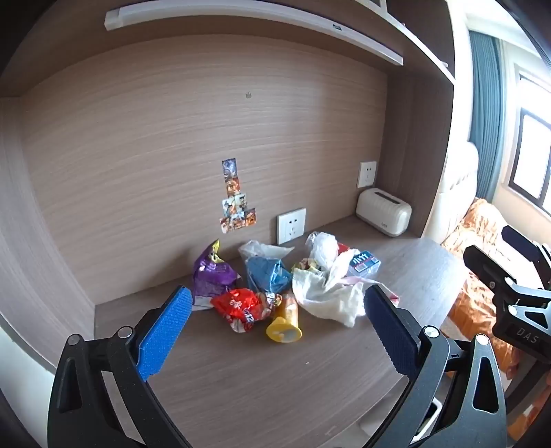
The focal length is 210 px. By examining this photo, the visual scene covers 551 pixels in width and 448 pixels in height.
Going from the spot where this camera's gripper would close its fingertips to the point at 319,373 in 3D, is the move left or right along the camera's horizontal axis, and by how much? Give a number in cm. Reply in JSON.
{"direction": "right", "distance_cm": 7.0}

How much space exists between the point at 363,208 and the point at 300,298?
1.317 feet

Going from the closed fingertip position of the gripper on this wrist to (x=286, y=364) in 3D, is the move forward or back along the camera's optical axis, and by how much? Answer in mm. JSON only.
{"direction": "forward", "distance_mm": 162}

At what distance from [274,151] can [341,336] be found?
38.4cm

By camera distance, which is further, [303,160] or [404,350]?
[303,160]

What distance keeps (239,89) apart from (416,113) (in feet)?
1.64

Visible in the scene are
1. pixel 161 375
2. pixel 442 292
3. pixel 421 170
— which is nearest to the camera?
pixel 161 375

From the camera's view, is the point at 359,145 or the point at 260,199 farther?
the point at 359,145

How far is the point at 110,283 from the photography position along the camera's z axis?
352 mm

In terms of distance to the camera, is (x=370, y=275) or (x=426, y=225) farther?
(x=426, y=225)

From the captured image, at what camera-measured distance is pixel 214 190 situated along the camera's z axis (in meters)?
0.40

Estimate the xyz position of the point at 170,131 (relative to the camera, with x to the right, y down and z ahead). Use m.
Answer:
(-0.177, -0.166, 0.298)

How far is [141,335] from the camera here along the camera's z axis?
65 mm

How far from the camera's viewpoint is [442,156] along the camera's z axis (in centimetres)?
42.8

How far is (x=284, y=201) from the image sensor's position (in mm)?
505

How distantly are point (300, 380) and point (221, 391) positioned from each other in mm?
123

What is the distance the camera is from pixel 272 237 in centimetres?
54.3

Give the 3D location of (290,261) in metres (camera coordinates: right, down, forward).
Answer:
(0.035, 0.074, 0.504)

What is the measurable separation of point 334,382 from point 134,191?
461mm

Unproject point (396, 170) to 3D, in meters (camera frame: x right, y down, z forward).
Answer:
(0.390, -0.194, 0.586)

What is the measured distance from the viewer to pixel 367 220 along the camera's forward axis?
2.067ft

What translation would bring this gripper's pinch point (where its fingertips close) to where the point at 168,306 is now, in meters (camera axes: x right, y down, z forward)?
(-0.049, 0.001, -0.045)

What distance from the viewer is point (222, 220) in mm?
442

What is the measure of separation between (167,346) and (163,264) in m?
0.39

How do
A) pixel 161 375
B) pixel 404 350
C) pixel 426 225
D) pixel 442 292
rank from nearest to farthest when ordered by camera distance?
1. pixel 404 350
2. pixel 161 375
3. pixel 442 292
4. pixel 426 225

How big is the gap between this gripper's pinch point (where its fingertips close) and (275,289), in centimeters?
26.0

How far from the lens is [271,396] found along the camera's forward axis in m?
0.24
